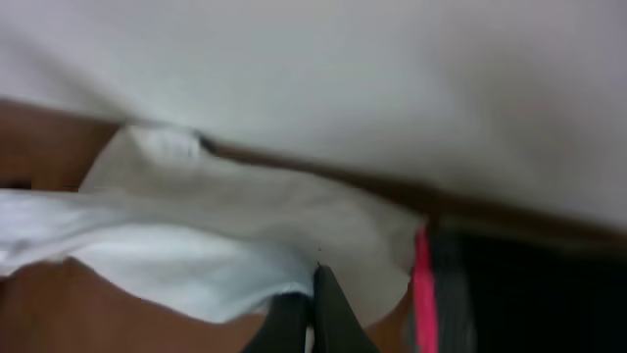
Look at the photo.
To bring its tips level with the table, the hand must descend 14.3 inches.
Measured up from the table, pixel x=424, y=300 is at 3.8 inches.
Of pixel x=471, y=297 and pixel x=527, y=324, pixel x=471, y=297 is higher.
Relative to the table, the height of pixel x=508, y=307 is 3.4 inches.
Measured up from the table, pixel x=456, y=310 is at 4.1 inches.
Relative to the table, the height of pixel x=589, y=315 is 2.9 inches.
